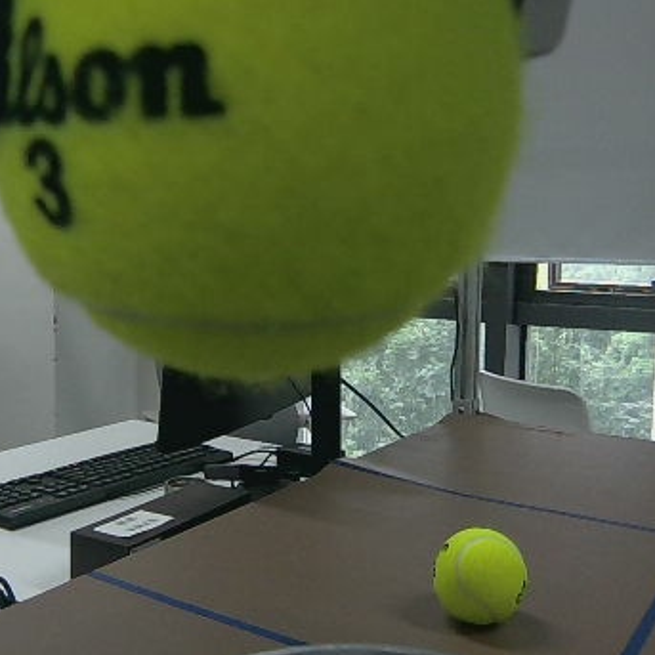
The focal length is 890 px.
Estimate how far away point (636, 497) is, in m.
0.967
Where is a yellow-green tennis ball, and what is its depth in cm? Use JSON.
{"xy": [251, 146], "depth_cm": 8.5}
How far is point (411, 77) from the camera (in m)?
0.087
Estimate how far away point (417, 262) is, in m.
0.096
